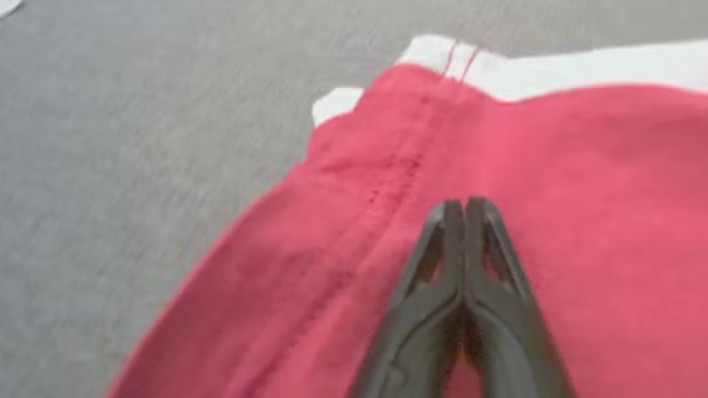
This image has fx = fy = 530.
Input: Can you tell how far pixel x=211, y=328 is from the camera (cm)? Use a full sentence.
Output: Pixel x=211, y=328 lies at roughly 10.6 cm from the camera.
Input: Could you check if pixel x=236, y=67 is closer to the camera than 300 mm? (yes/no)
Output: yes
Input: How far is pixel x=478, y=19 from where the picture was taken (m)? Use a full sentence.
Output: The distance from the camera to pixel x=478, y=19 is 0.189 m.
